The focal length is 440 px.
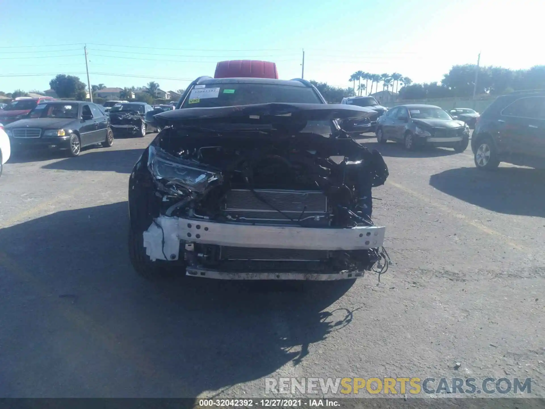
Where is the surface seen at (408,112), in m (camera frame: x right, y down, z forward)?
(4.82, -3.25, 15.61)

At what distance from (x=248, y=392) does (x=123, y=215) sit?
428 centimetres

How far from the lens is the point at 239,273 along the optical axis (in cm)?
336

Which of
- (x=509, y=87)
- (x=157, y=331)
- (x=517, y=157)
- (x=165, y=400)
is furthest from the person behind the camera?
(x=509, y=87)

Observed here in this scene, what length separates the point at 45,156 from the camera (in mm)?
12648

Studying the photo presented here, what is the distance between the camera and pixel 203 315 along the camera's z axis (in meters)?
3.66

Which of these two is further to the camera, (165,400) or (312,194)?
(312,194)

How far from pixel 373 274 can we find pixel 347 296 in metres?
0.65

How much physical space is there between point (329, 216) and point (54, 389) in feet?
7.56

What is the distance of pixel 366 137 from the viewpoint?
20609 millimetres

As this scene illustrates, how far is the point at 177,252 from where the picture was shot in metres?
3.32

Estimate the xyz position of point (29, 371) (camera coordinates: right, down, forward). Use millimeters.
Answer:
(-1577, 1086, 2859)

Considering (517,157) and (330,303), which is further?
(517,157)

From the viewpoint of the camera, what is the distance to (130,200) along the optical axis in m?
3.83

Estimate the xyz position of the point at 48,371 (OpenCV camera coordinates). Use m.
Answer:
(-1.46, 1.09, 2.88)

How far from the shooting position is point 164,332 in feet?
11.1

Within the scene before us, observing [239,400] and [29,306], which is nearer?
[239,400]

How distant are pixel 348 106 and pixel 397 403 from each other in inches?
96.1

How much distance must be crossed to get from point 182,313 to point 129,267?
45.6 inches

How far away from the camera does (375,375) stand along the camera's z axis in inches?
117

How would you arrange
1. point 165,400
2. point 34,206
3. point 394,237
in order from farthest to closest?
point 34,206 > point 394,237 > point 165,400

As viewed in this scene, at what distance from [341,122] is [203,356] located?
3160mm

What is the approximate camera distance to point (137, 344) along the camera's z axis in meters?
3.21
